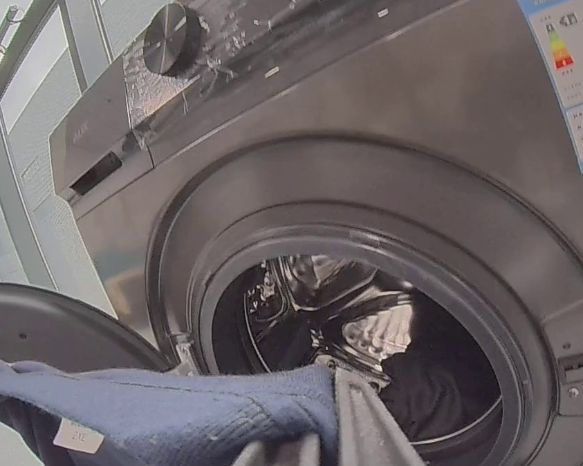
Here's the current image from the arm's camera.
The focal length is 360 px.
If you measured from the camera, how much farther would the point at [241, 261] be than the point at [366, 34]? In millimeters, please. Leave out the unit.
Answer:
119
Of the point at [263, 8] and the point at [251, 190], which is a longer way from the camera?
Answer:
point at [251, 190]
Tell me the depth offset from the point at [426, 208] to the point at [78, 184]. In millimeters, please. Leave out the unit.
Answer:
175
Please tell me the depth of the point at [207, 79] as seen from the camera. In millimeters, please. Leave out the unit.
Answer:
250
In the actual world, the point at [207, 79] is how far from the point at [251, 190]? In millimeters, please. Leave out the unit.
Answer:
93
